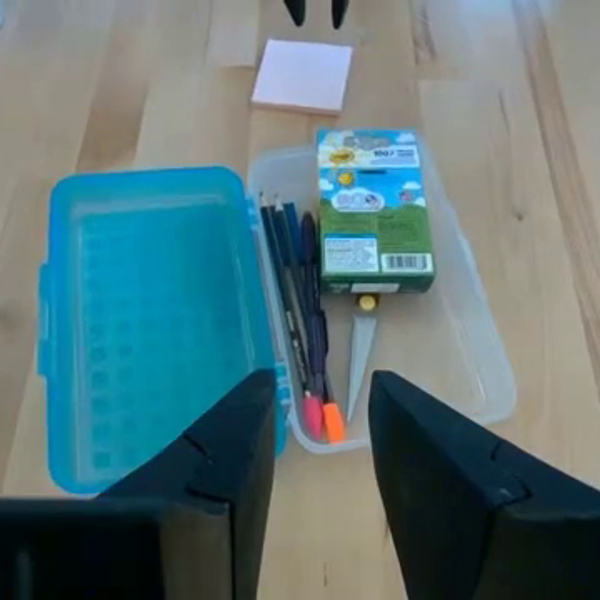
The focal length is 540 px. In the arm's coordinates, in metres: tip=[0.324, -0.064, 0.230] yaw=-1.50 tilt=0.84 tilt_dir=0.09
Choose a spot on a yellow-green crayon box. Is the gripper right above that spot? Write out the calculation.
Yellow-green crayon box: at (372, 207)
Where the gripper would land: (304, 528)
Gap right in the image: about 0.049 m
Gap up in the image: about 0.194 m
Image right, in the arm's axes = (cos(yaw), sin(yaw)) = (cos(-1.50), sin(-1.50)) = (0.071, -0.997)
Image up, in the arm's axes = (-sin(yaw), cos(yaw)) = (0.997, 0.071)
Move = gap right * image right + gap up * image up = 0.049 * (0.071, -0.997) + 0.194 * (0.997, 0.071) = (0.197, -0.035) m
Target = tip + move = (0.324, -0.064) + (0.197, -0.035) = (0.521, -0.099) m
Length of the move = sqrt(0.197^2 + (-0.035)^2) = 0.200 m
Lined up (within 0.02 m)? 0.200 >= 0.02, so no
